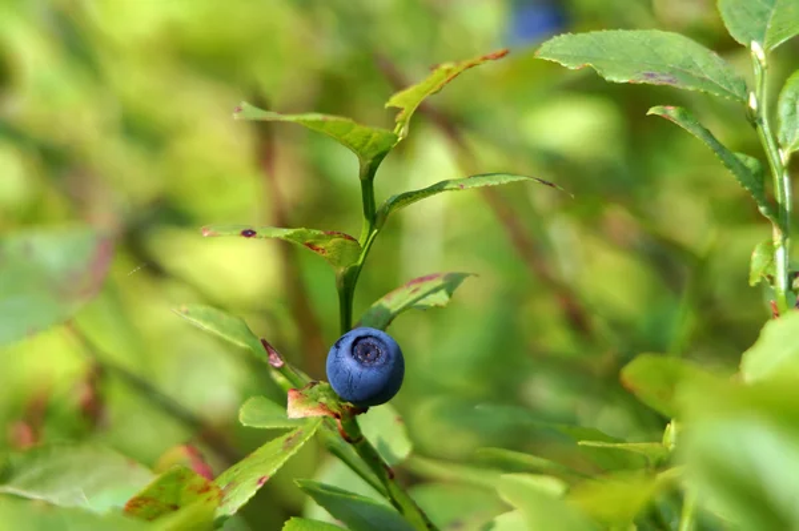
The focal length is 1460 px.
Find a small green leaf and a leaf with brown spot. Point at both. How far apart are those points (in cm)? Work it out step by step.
Small green leaf: at (647, 59), depth: about 15.3 cm
Leaf with brown spot: at (304, 237), depth: about 13.8 cm
Gap across the image: about 4.0 cm
Depth gap = 15.3 - 13.8 = 1.5 cm
Total distance = sqrt(gap across the image^2 + depth gap^2) = sqrt(4.0^2 + 1.5^2) = 4.3 cm
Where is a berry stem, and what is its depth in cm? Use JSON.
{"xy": [777, 177], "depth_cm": 15.0}
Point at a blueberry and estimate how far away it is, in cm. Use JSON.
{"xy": [365, 366], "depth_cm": 14.4}
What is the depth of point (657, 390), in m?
0.137
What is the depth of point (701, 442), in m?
0.108
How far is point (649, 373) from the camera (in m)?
0.135
